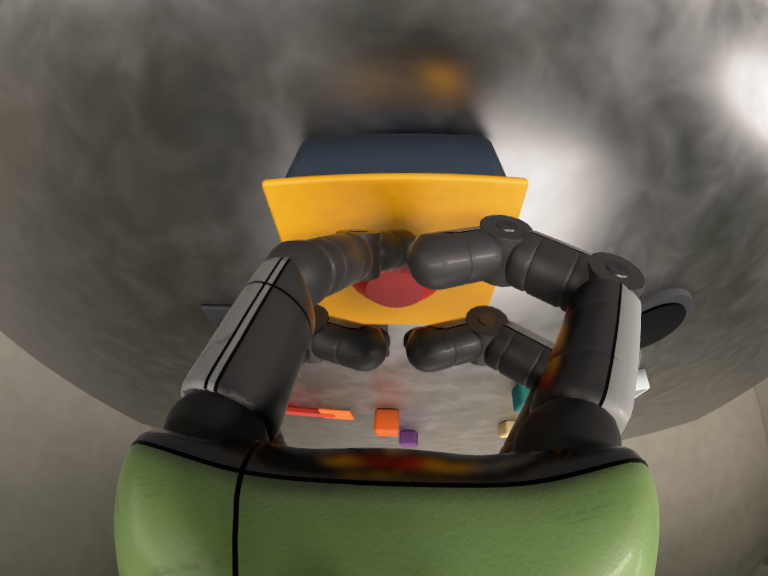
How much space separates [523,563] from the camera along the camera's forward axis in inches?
0.87

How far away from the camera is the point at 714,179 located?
140 mm

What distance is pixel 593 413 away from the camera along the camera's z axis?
4.1cm

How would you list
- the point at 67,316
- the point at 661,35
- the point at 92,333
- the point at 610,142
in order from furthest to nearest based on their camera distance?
the point at 92,333
the point at 67,316
the point at 610,142
the point at 661,35

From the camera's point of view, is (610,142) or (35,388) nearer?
(610,142)

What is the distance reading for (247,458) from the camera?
0.04m

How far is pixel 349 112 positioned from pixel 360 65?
0.03 m

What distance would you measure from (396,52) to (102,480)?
436.4 centimetres

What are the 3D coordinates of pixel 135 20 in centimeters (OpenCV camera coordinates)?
(-12.2, -13.1, 9.1)

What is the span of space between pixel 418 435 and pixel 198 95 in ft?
2.38

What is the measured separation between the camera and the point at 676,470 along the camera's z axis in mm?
2583

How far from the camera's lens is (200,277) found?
25.5 cm

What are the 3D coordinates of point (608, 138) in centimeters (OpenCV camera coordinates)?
(12.3, -8.2, 14.0)

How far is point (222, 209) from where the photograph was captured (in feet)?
0.64

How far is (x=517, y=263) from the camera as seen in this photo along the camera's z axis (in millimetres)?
84

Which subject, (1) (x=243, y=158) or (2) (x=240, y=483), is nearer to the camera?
(2) (x=240, y=483)

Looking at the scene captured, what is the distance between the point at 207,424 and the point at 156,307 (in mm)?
340

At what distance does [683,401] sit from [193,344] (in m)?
1.16

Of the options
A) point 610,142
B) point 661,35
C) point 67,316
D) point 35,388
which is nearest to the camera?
point 661,35

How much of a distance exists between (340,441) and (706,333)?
0.82 m

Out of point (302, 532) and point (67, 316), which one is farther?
point (67, 316)

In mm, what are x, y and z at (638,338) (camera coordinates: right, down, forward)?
(53, 10, 54)

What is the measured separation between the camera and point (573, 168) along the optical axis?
0.523ft
